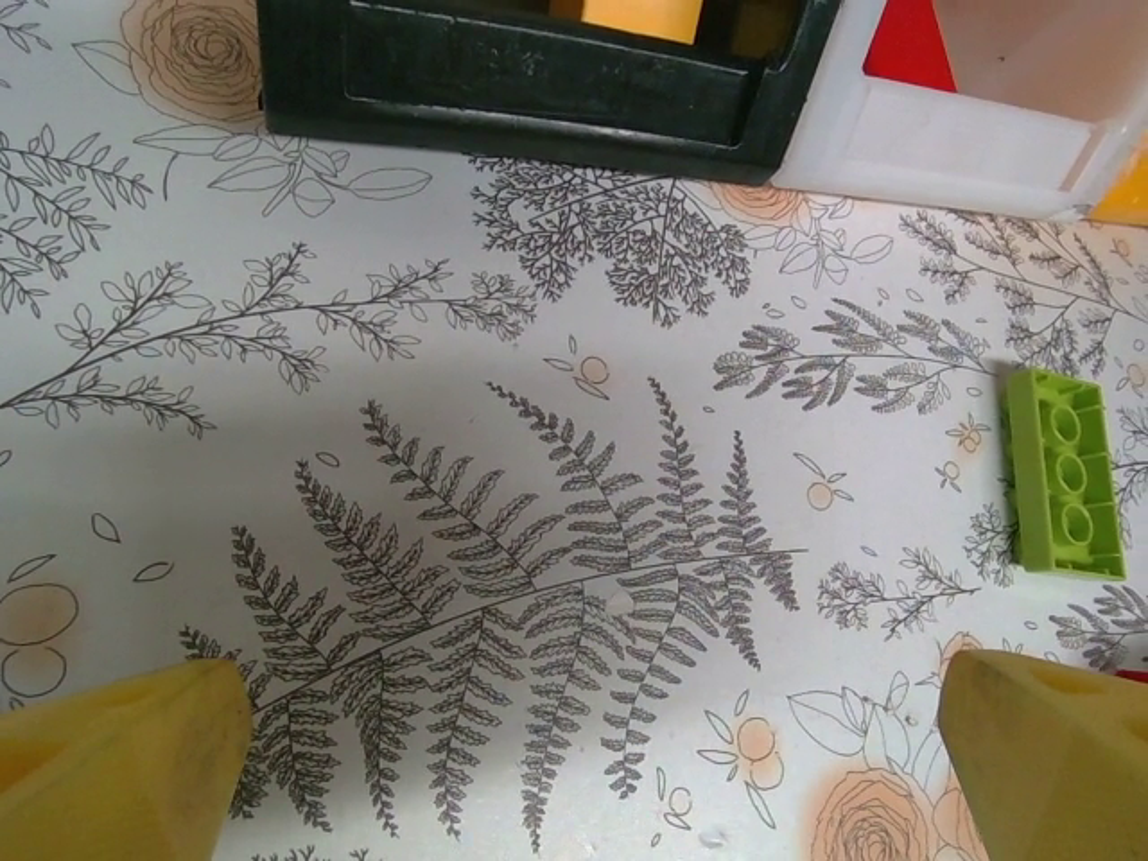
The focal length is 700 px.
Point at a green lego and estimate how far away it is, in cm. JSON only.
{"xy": [1053, 422], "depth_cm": 21.5}
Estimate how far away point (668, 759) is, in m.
0.162
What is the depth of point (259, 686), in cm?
13.7
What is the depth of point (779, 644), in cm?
18.0
